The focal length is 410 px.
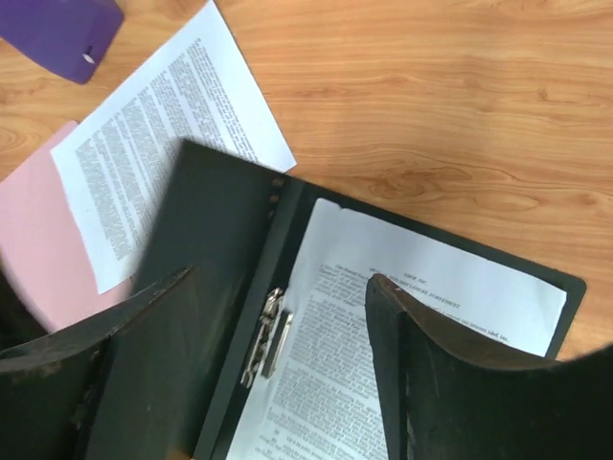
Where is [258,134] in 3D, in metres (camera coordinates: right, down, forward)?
(-0.048, -0.094, 0.406)

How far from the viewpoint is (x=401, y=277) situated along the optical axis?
345 millimetres

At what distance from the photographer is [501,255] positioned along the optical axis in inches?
12.46

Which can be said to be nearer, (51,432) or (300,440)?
(51,432)

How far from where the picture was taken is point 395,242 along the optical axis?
34.9 cm

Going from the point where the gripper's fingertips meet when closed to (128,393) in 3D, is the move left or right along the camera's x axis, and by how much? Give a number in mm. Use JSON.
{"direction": "left", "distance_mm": 29}

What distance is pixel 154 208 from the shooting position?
1.515 feet

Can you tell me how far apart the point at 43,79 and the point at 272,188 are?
0.397 meters

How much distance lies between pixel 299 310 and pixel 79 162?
0.351 m

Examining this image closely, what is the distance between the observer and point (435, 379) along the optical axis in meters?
0.074

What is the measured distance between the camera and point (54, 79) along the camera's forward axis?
0.538 metres

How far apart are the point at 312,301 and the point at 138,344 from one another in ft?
0.948

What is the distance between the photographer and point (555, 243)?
0.994 ft

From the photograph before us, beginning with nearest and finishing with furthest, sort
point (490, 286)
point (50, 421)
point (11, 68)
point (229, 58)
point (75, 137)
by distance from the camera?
point (50, 421)
point (490, 286)
point (229, 58)
point (75, 137)
point (11, 68)

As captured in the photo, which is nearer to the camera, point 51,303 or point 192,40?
point 192,40

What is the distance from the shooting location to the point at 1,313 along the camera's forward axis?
197mm

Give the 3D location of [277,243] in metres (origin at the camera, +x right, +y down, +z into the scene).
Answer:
(-0.028, 0.013, 0.394)

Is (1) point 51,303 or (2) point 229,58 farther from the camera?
(1) point 51,303

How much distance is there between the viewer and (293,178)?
38.8cm

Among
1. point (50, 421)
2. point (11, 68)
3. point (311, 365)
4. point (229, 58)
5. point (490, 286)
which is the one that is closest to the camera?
point (50, 421)

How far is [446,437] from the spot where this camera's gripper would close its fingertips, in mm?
89

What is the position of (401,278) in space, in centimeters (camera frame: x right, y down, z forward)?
(7.9, 4.0, 34.5)

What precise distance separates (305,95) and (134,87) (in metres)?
0.225

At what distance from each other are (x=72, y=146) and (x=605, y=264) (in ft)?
1.890

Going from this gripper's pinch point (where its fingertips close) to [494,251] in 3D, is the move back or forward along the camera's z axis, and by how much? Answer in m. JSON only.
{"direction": "forward", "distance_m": 0.169}

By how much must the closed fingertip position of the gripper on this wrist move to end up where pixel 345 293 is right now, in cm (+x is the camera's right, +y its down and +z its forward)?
(4.4, 3.9, 21.6)

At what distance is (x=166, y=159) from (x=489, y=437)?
45.0cm
